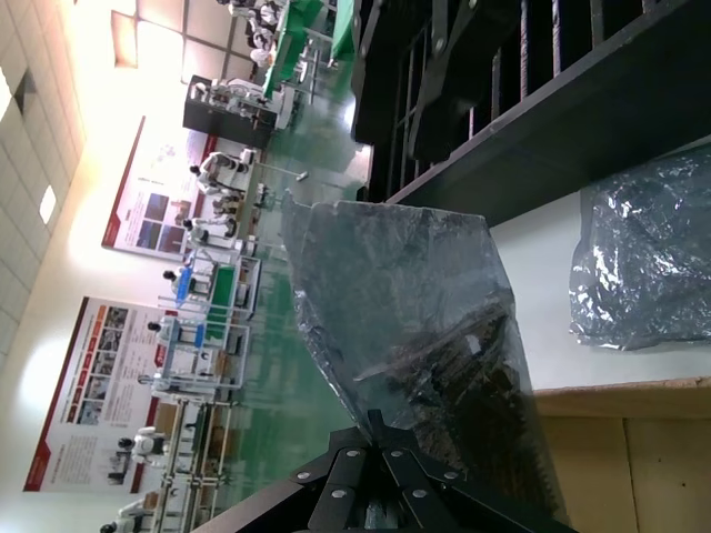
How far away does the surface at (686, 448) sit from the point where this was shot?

The surface at (686, 448) sits about 0.33 meters away.

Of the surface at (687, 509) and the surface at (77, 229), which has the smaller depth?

I'd say the surface at (687, 509).

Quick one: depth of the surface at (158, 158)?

About 6.70 meters from the camera.

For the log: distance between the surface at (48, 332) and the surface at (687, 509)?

Estimated: 6.73 meters.

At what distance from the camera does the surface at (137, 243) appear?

Roughly 6.34 meters.

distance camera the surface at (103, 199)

It's roughly 6.35 meters from the lens.

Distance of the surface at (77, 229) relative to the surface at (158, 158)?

They're about 1.57 meters apart.

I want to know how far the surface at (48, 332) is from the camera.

Looks like 5.56 meters.

